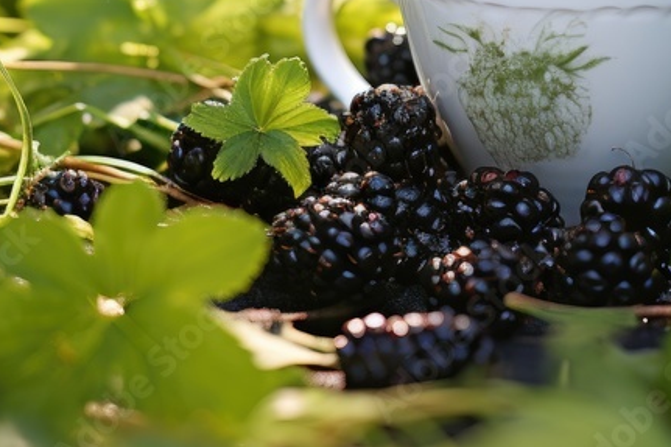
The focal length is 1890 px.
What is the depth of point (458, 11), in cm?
40.3
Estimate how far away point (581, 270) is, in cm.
37.6
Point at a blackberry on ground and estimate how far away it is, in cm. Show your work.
Pixel: (408, 348)
Endpoints: (338, 354), (491, 340)
Span in pixels = √((491 - 338)² + (354 - 340)²) = 154 px
Physical span ≈ 2.9 cm
Depth = focal length · physical span / span in pixels = 1890 · 2.9 / 154 = 35.6 cm
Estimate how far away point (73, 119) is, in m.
0.46
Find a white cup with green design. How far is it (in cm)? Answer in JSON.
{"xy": [569, 53], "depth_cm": 39.8}
